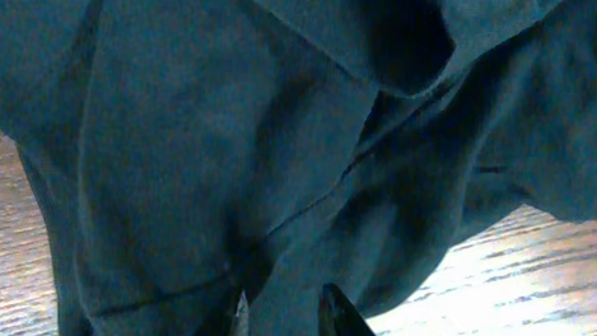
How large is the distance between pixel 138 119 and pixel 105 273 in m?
0.045

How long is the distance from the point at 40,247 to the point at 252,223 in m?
0.062

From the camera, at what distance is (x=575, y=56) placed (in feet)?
0.444

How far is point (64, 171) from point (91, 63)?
3.1 cm

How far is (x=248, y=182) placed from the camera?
122 millimetres

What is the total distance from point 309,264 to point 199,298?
0.115ft

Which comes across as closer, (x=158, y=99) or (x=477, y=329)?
(x=158, y=99)

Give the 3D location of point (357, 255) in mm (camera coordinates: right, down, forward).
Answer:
(18, 27, 131)

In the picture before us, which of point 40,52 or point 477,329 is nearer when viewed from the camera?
point 40,52

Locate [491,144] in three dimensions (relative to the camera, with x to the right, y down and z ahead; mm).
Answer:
(63, -8, 135)

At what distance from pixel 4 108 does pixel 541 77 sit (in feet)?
0.526

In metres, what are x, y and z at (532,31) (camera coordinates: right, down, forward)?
(0.074, -0.043, 0.131)

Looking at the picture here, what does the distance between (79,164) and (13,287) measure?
42 millimetres

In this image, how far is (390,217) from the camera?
0.131m

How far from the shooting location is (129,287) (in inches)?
4.71

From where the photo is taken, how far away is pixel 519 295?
5.88 inches

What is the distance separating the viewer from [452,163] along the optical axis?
13.0 cm

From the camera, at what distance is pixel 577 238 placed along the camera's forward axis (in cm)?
15.0

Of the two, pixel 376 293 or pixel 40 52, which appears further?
pixel 376 293

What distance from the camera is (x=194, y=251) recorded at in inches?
4.81

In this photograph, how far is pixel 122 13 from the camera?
4.35 inches
